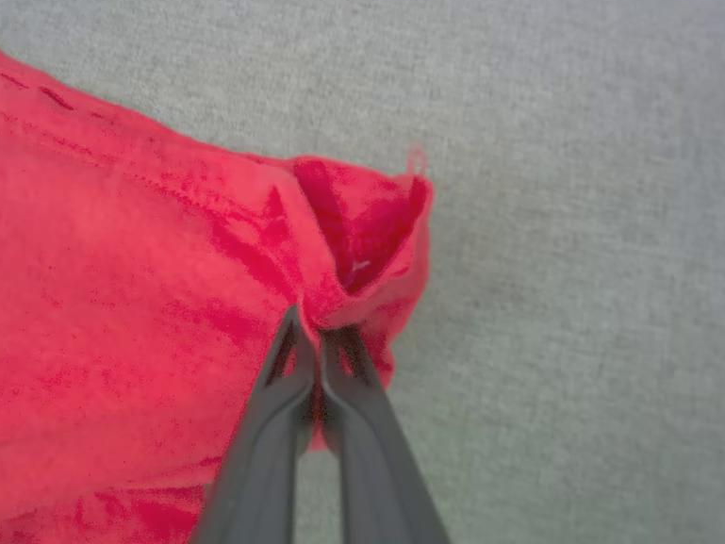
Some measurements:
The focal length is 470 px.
The distance from the camera to pixel x=497, y=327 is 5 inches.
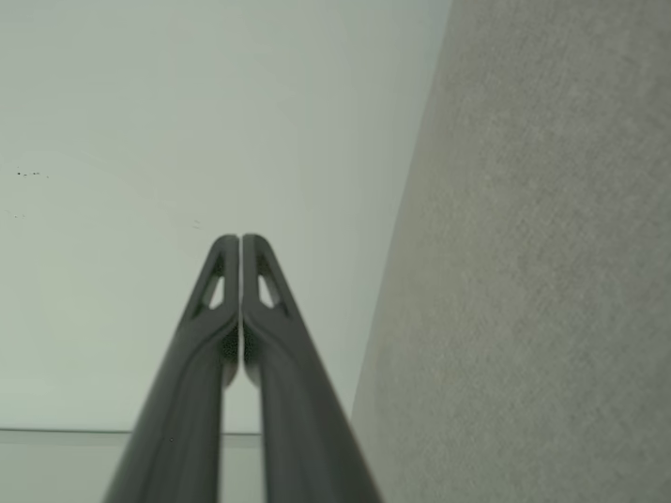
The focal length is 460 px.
The distance from the camera to pixel x=636, y=22 is 7 inches.
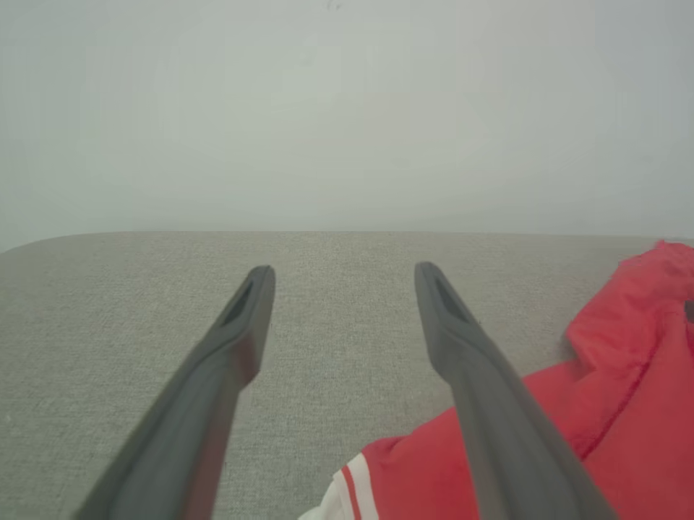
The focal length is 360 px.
The distance from the camera to pixel x=143, y=360 is 10 inches.
